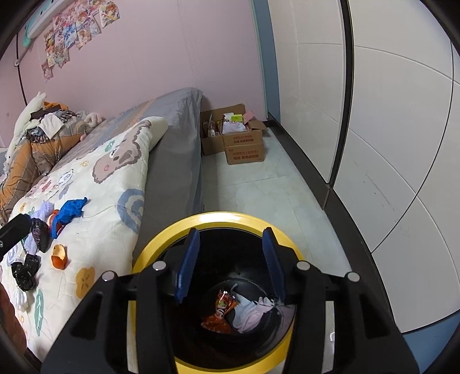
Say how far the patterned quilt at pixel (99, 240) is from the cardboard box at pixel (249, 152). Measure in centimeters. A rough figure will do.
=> ~116 cm.
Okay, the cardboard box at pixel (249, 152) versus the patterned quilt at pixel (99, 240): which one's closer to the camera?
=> The patterned quilt.
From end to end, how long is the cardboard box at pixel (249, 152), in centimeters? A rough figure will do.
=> ~29 cm.
